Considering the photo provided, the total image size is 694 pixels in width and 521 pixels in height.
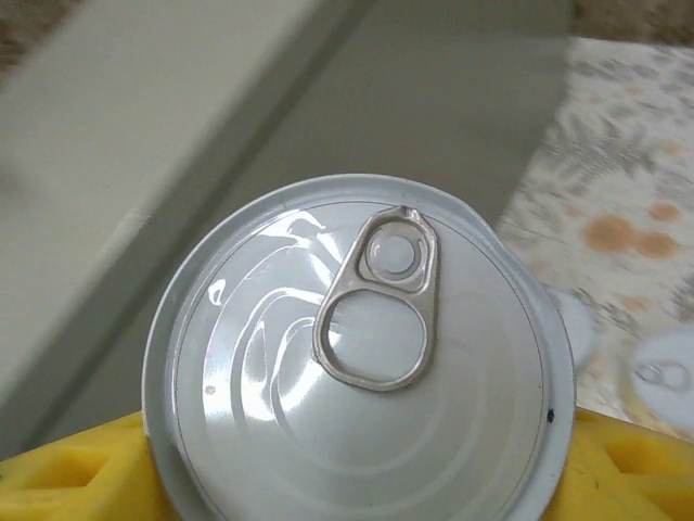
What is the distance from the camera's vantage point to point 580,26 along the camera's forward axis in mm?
568

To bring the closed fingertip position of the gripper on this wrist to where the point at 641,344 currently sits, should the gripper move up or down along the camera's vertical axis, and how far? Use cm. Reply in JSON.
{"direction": "down", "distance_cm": 4.0}

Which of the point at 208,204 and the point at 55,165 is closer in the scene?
the point at 208,204

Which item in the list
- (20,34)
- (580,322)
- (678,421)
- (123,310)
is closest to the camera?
(123,310)

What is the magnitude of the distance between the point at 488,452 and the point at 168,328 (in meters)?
0.06

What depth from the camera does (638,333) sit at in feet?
1.25

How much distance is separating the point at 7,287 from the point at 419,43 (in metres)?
0.23

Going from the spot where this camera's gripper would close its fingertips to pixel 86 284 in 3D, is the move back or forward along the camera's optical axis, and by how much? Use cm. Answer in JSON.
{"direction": "forward", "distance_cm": 4.7}

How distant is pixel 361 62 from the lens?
20.8 cm

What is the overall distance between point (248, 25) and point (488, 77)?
0.704 feet

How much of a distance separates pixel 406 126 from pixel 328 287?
0.20 meters

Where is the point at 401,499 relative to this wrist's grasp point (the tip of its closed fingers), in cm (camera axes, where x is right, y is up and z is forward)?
(0.7, -0.3, -2.5)

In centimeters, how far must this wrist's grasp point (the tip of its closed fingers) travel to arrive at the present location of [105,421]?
12.2

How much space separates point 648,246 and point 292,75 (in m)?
0.40

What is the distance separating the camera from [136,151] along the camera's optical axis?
16.8 centimetres

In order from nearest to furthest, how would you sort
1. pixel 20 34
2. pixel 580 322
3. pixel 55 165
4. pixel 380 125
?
pixel 55 165
pixel 380 125
pixel 580 322
pixel 20 34

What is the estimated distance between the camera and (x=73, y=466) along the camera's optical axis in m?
0.07

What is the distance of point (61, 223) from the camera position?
0.16 metres

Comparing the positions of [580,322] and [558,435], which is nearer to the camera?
[558,435]

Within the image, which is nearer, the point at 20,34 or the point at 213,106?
the point at 213,106

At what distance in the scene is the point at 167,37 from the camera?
208mm

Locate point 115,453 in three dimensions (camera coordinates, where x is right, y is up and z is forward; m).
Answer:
(-0.038, -0.031, 0.068)

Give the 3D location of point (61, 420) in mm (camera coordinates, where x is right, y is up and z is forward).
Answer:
(-103, -57, 148)

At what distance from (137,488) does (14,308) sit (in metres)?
0.12

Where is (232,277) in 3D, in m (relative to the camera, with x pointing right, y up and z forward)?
(-0.023, -0.003, 0.081)

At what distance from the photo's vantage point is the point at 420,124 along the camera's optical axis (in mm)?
271

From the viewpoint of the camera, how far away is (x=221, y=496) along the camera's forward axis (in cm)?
7.0
